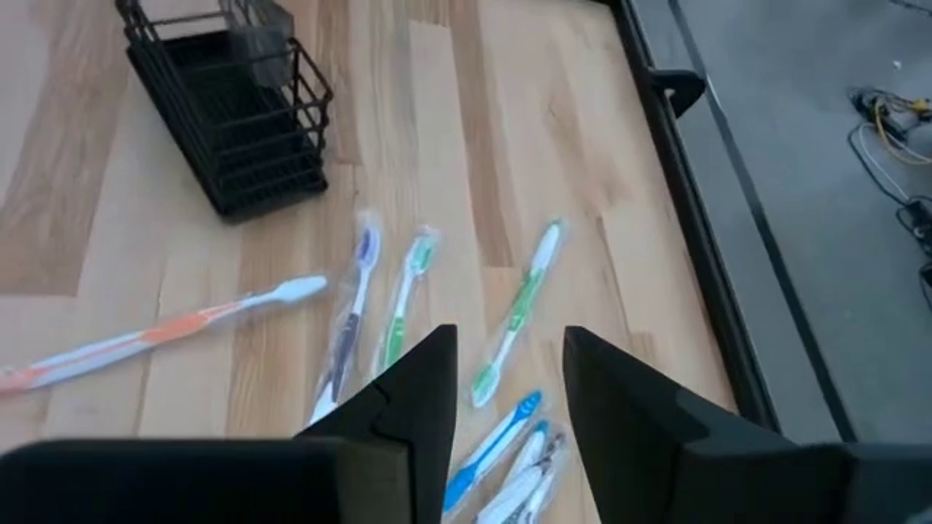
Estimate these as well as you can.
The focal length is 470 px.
What is the separation between the fingertips and the pale toothbrush seen at <487, 379>, in m? -> 0.236
Estimate how much forward motion is left before the fingertips draw even with the blue-and-white toothbrush seen at <506, 431>. In m, please. -> 0.169
